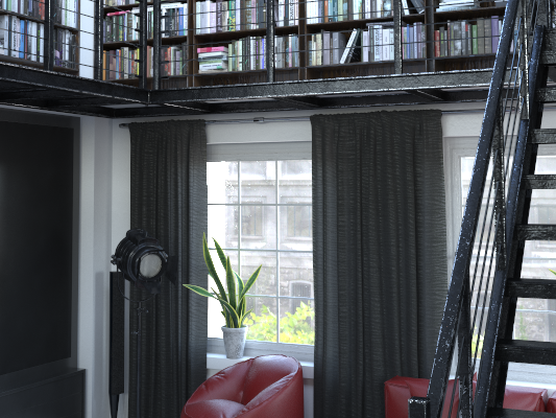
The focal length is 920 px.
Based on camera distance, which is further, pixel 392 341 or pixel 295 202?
pixel 295 202

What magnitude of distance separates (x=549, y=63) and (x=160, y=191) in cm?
386

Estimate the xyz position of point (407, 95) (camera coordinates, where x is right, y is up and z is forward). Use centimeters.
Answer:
(89, 78, 639)

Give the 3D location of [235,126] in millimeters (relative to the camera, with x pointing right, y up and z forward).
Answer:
(-324, 620, 6981)

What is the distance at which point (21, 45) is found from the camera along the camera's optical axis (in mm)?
5959

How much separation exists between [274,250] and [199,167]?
2.74 ft

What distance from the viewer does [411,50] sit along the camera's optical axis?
615 cm

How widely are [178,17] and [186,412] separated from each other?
2837 mm

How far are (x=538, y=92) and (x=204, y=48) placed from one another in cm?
347

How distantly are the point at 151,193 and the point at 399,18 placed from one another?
8.59ft

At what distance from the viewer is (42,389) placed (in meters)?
6.74

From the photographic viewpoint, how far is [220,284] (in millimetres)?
6903

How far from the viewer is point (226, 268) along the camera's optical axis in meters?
6.71

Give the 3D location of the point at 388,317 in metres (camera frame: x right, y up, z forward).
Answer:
(0.74, -0.72, 6.43)

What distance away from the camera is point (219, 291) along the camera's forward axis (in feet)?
22.8

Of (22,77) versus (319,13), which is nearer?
(22,77)

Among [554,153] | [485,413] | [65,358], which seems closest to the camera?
[485,413]

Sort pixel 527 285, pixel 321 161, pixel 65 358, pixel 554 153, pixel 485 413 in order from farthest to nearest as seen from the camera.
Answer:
pixel 65 358 > pixel 321 161 > pixel 554 153 > pixel 527 285 > pixel 485 413

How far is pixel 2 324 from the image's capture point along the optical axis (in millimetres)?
6435

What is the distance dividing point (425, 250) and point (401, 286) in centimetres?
31

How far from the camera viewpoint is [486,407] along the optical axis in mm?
2749

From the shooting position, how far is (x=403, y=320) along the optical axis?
639cm

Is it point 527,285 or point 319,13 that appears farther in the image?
point 319,13
